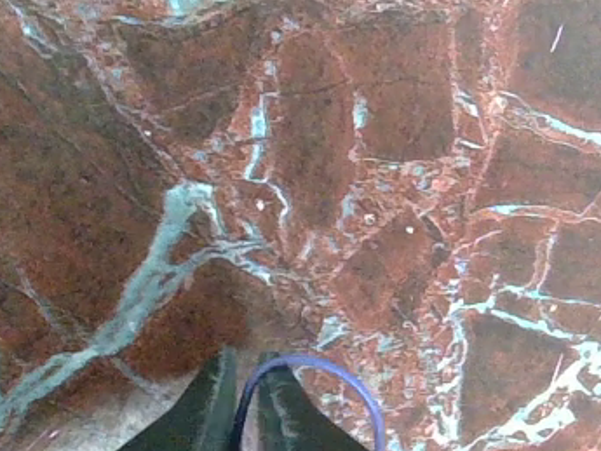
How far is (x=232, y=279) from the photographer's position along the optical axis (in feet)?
0.498

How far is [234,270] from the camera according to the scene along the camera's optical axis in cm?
15.2

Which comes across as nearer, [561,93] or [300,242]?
[300,242]

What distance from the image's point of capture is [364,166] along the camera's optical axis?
0.164 meters

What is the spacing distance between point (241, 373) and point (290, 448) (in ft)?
0.193

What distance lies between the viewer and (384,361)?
17.5cm

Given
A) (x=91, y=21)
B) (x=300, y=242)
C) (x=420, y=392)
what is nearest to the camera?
(x=91, y=21)

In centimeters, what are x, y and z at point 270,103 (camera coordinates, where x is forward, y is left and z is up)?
(15.1, 0.7, 2.6)

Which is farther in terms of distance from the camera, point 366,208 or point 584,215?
point 584,215

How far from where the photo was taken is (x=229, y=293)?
15.2 cm

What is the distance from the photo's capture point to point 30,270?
0.429 feet

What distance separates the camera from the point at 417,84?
0.168 meters

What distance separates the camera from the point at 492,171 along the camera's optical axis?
182mm

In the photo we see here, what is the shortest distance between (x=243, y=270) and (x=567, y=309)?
0.105 meters

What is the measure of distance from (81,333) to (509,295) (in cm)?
11.6

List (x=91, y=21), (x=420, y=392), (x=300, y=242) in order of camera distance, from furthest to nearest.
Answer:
(x=420, y=392)
(x=300, y=242)
(x=91, y=21)

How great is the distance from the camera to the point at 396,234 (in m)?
0.171

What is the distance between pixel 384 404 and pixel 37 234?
98mm

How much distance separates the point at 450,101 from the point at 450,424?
8.7 centimetres

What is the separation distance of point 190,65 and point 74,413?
0.077 meters

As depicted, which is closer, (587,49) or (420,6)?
(420,6)

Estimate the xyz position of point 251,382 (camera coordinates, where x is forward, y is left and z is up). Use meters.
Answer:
(0.151, 0.011, -0.035)

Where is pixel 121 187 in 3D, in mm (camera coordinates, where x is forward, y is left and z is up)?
(137, 37, 8)
